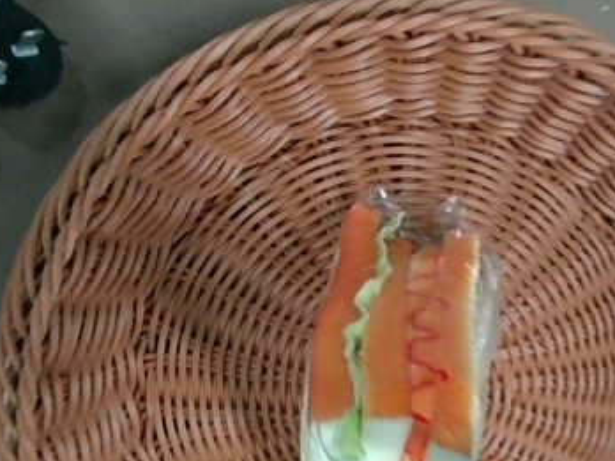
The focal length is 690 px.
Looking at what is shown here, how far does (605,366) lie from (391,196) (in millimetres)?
117

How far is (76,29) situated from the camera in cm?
28.4

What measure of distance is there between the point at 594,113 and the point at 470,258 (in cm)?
7.4

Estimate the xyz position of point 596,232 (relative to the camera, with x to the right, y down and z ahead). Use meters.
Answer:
(0.121, 0.000, 0.276)

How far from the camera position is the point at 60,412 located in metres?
0.249

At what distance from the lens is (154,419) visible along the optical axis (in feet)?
0.916

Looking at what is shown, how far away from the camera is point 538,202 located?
274 millimetres

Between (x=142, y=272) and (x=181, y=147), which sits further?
(x=142, y=272)

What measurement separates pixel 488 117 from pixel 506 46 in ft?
0.120

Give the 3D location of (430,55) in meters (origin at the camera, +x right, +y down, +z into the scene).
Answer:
(0.044, -0.062, 0.248)

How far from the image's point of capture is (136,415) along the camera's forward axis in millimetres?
279

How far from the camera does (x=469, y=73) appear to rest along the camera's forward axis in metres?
0.251

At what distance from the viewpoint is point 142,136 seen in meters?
0.232

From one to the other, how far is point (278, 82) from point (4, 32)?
9.7cm

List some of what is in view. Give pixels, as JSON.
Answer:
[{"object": "cable plug", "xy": [2, 59]}]

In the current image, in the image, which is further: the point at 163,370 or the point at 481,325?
the point at 163,370

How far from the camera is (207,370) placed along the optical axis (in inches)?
10.91

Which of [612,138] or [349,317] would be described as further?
[612,138]
